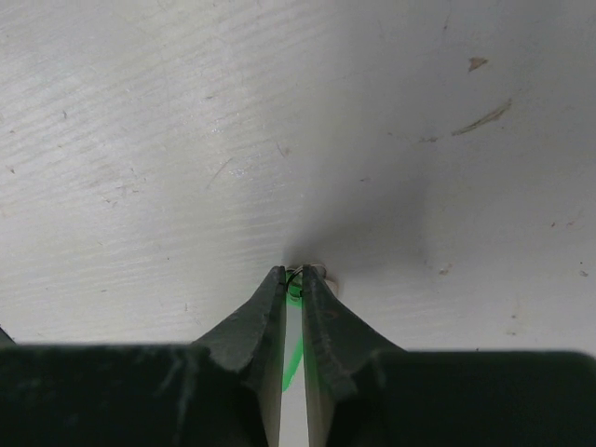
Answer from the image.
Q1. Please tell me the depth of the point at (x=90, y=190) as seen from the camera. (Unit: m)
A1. 0.149 m

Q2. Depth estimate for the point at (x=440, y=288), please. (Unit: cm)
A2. 15.1 cm

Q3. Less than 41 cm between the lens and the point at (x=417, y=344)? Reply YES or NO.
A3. YES

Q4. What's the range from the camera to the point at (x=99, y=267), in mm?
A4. 169 mm

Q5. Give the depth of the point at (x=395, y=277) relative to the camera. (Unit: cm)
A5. 15.1 cm

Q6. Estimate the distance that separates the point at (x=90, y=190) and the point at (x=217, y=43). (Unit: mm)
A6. 75 mm

